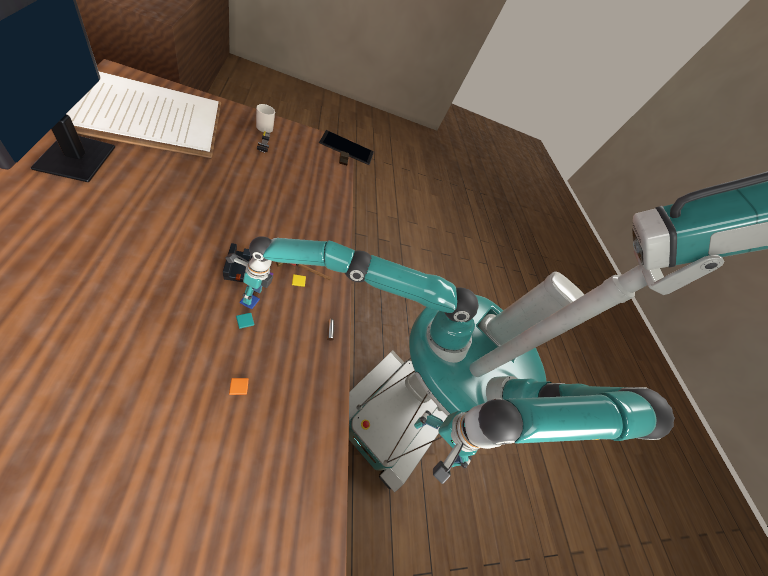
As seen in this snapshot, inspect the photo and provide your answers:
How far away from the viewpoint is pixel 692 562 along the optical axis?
2043mm

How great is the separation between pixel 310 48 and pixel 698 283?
4.63 meters

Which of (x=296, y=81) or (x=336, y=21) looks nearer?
(x=336, y=21)

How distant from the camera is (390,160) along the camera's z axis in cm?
331.9

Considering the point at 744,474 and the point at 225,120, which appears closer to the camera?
the point at 225,120

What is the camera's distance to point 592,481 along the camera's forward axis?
209.8 cm

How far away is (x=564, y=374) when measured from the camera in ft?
8.35

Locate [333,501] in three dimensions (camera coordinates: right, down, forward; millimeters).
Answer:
(-139, 587, 859)

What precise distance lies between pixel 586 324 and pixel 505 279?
0.92 metres

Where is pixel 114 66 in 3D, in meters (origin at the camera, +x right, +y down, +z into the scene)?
(-1.260, -1.036, 1.462)

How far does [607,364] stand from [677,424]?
2.435 feet

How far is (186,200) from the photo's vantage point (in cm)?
121.0

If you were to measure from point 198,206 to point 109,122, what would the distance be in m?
0.51

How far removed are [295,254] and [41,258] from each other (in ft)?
2.50

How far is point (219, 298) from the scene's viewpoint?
1.05 metres

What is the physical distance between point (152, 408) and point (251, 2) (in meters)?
3.78

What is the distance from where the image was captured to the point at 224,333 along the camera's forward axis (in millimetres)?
994

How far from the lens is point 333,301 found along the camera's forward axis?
120.5 centimetres

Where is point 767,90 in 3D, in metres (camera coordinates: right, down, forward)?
(3.525, -1.815, 2.875)

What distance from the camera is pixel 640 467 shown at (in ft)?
7.58

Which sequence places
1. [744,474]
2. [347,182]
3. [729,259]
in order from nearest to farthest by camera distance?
[347,182]
[744,474]
[729,259]

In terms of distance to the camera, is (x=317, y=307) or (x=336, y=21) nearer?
(x=317, y=307)

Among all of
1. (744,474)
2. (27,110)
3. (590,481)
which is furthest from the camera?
(744,474)
